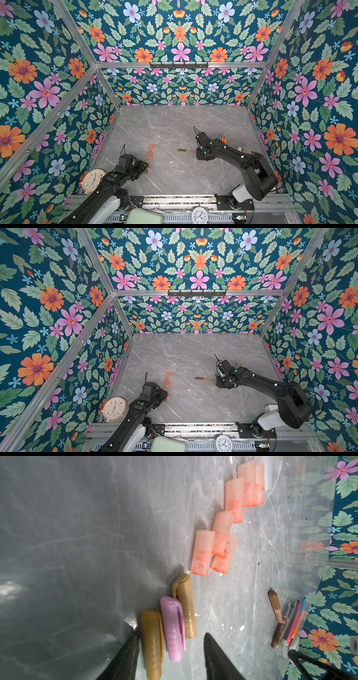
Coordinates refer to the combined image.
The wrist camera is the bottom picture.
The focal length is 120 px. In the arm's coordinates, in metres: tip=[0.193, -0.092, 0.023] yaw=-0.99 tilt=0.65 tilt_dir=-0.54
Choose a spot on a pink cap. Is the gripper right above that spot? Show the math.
Pink cap: at (172, 628)
Where the gripper would land: (164, 634)
Gap right in the picture ≈ 0.006 m
Gap up in the picture ≈ 0.003 m
Picture right, in the arm's axes = (cos(yaw), sin(yaw)) = (cos(-0.99), sin(-0.99)) = (0.549, -0.836)
Picture up, in the arm's axes = (-sin(yaw), cos(yaw)) = (0.836, 0.549)
Move = gap right × picture right + gap up × picture up = 0.006 × (0.549, -0.836) + 0.003 × (0.836, 0.549) = (0.006, -0.003) m
New position = tip + move = (0.193, -0.092) + (0.006, -0.003) = (0.199, -0.095) m
Distance to move = √(0.006² + (-0.003)²) = 0.007 m
Lined up (within 0.02 m)? 0.007 < 0.02, so yes
